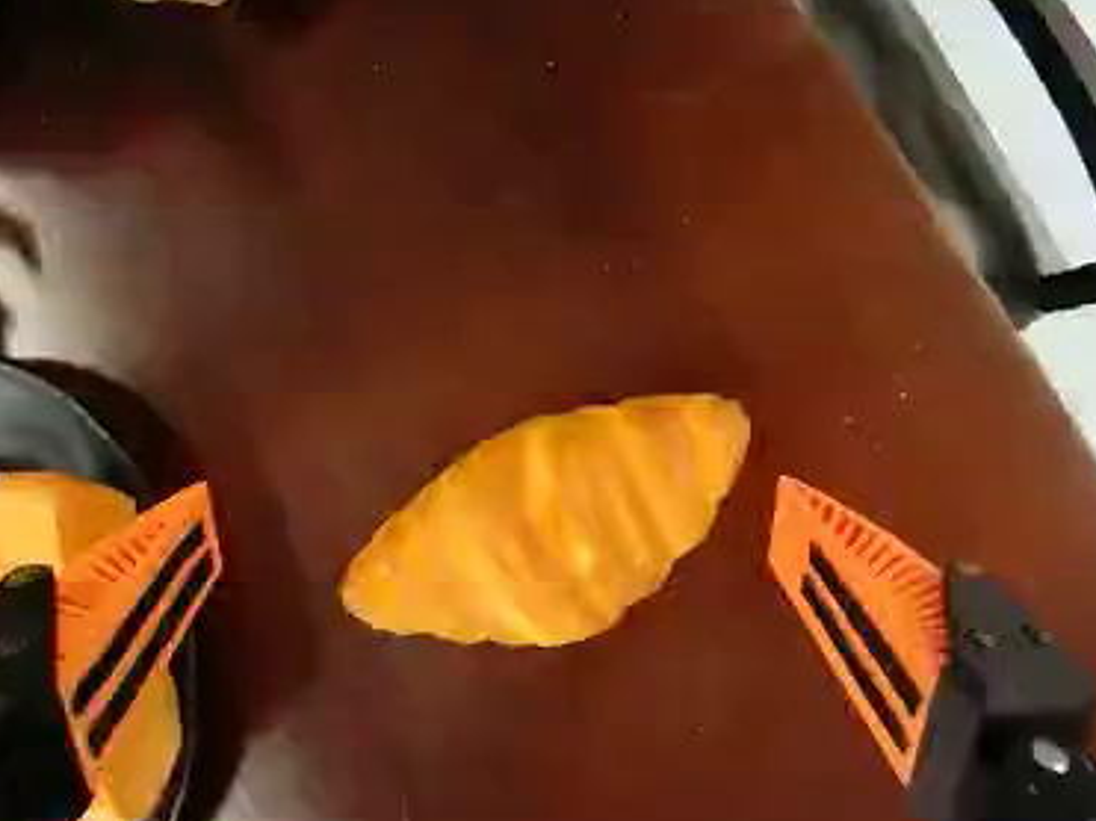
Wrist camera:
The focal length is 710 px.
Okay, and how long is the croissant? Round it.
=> In the real world, the longest dimension of the croissant is about 12 cm.
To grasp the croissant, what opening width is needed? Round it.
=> The real width of the croissant is roughly 6 cm.
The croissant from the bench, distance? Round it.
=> Taking depth into account, the croissant and the bench are 12 cm apart.
